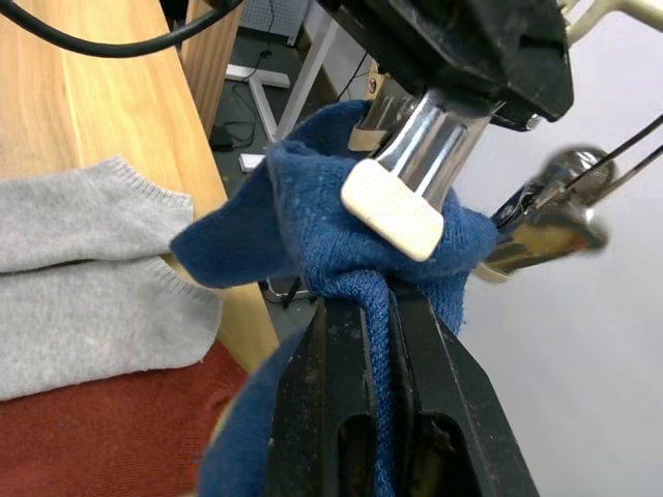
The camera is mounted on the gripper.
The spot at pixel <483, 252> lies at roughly 9.8 cm from the camera.
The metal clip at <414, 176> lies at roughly 8.2 cm from the camera.
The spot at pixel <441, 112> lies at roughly 8.2 cm from the camera.
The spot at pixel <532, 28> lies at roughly 7.9 cm from the camera.
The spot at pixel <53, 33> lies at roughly 11.9 cm from the camera.
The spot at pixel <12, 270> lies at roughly 22.6 cm from the camera.
